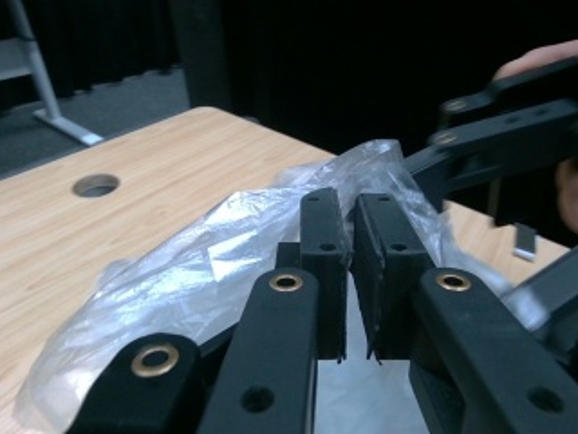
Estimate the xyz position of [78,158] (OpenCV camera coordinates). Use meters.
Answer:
(-0.265, -0.074, 0.511)

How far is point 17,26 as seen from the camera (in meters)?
1.765

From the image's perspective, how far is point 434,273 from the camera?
74 millimetres

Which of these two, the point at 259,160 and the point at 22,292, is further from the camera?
the point at 259,160

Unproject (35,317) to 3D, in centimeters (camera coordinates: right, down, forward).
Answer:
(-19.8, 7.8, 31.8)

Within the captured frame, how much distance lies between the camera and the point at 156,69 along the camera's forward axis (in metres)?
2.672

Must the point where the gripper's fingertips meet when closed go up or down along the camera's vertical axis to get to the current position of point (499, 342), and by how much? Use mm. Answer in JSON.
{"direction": "down", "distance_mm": 17}

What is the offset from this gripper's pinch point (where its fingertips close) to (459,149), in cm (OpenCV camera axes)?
(3.6, -2.3, 0.9)

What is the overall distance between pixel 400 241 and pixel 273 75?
1303mm

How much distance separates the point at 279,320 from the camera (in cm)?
6.4

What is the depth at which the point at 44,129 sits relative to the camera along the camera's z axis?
77.61 inches

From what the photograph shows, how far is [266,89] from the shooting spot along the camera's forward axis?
1.350 meters

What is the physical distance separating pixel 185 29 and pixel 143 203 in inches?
48.02

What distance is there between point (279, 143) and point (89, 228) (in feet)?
0.899

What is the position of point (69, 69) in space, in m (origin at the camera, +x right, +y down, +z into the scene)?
(-1.195, -0.806, 2.214)

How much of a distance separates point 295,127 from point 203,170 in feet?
2.780

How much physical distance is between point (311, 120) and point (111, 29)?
68.58 inches

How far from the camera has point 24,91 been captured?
82.28 inches

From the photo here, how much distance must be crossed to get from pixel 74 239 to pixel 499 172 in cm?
38.2

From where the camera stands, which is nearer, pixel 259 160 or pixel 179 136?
pixel 259 160

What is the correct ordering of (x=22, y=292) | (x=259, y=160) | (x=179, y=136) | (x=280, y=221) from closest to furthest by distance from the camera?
(x=280, y=221), (x=22, y=292), (x=259, y=160), (x=179, y=136)

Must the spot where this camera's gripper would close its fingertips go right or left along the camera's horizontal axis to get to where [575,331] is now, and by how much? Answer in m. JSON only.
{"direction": "right", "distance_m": 0.041}

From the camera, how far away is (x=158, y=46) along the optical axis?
2609 mm

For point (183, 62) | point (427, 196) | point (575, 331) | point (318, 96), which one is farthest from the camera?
point (183, 62)

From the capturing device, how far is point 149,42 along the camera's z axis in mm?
2558

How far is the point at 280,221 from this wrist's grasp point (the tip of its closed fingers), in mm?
40

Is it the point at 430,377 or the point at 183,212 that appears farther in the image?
the point at 183,212
